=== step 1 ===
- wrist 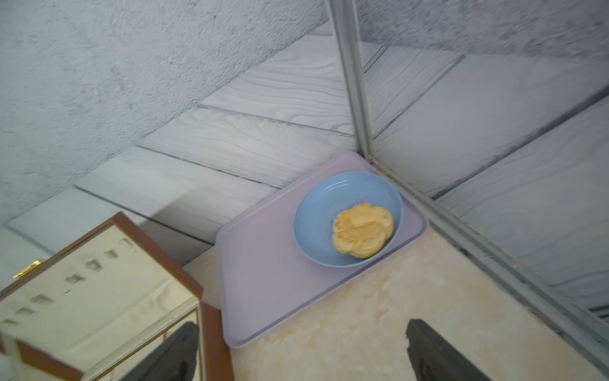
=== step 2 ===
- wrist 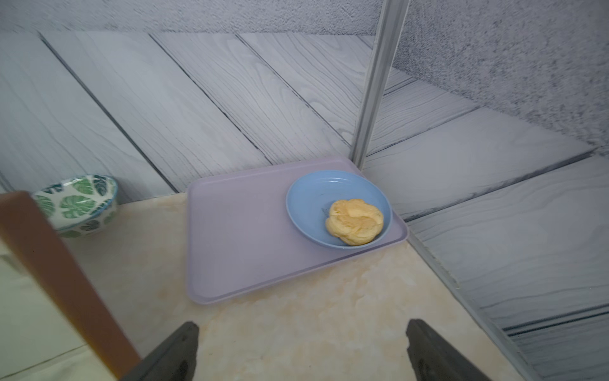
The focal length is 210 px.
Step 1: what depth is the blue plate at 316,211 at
The camera is 427 millimetres from the blue plate at 316,211.

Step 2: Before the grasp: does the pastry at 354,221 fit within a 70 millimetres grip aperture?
no

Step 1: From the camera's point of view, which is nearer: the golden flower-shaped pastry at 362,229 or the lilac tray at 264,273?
The golden flower-shaped pastry is closest.

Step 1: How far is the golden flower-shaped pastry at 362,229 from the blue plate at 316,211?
The distance is about 115 millimetres.

